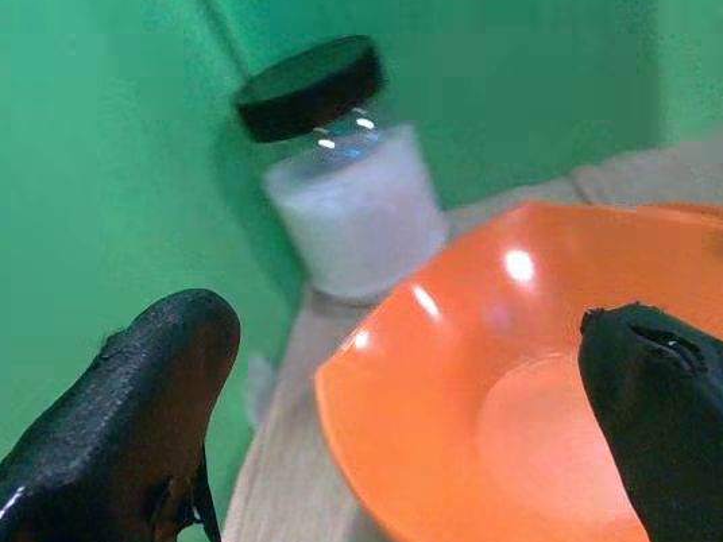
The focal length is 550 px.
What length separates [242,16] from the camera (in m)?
0.373

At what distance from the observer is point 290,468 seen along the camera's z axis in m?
0.288

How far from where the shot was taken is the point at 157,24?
0.321m

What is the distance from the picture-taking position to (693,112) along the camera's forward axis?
39.0 cm

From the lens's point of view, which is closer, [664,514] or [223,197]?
[664,514]

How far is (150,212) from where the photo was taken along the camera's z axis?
0.285m

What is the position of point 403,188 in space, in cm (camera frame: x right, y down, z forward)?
(2.8, -5.4, 35.7)

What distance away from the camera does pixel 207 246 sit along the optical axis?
324 mm

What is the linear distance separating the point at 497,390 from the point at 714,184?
0.217m

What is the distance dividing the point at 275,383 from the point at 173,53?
212mm

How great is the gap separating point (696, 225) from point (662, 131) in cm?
20.0

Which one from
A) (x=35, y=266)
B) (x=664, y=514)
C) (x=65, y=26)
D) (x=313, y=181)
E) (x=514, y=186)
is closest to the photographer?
(x=664, y=514)

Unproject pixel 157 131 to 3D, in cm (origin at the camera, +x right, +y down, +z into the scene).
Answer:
(-11.4, -7.8, 30.5)

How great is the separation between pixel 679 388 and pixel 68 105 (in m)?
0.267

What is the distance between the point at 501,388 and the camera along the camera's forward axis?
0.876ft

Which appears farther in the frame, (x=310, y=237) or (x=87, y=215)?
(x=310, y=237)

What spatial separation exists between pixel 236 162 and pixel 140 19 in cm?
10.2

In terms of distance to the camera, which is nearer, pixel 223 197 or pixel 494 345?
pixel 494 345

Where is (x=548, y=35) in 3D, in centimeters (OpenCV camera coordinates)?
(12.5, -15.8, 36.6)

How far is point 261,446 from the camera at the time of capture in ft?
1.005

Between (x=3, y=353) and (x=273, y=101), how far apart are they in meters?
0.185

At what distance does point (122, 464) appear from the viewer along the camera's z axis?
6.2cm

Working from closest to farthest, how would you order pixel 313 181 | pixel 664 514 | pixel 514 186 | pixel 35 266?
pixel 664 514
pixel 35 266
pixel 313 181
pixel 514 186
